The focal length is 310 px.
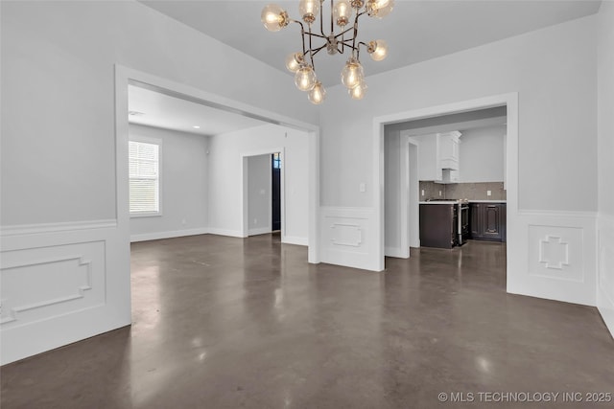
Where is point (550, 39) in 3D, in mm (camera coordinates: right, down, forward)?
(2523, -1712, 3242)

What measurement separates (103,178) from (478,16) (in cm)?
375

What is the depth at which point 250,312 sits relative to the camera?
9.46 feet

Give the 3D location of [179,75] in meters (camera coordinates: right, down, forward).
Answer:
(-1.25, -1.27, 3.07)

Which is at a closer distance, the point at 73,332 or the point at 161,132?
the point at 73,332

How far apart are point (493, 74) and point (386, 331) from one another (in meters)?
3.11

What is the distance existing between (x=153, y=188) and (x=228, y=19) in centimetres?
585

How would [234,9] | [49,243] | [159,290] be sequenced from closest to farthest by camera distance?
1. [49,243]
2. [234,9]
3. [159,290]

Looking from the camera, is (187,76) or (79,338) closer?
(79,338)

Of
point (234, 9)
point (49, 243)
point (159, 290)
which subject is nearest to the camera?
point (49, 243)

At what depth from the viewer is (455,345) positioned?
2.24m

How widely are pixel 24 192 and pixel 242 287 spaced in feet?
7.23

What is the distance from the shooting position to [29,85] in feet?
7.05

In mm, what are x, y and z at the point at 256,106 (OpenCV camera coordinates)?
(-631, -1226, 3916)

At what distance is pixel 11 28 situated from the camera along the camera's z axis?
2.09 m

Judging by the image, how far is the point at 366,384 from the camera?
178 centimetres

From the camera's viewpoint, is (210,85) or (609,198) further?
(210,85)

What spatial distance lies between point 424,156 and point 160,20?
560 cm

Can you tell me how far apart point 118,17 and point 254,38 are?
1332 mm

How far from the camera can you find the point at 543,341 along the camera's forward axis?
2312 millimetres

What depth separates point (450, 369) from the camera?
193cm

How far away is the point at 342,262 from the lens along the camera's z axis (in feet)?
15.8

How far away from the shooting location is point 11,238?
2062 mm
